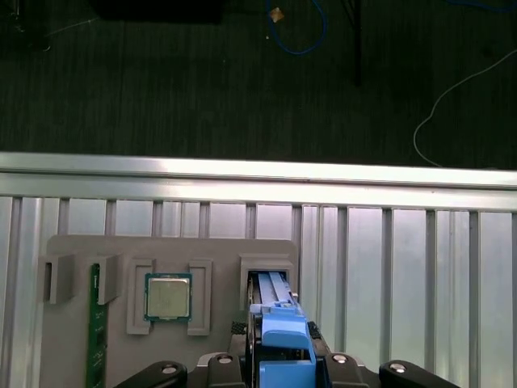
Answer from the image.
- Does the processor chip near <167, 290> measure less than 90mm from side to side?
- Yes.
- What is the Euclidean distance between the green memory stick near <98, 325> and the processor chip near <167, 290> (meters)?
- 0.06m.
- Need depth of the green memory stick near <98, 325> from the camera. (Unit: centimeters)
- 24cm.
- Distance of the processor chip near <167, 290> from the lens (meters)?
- 0.25m.
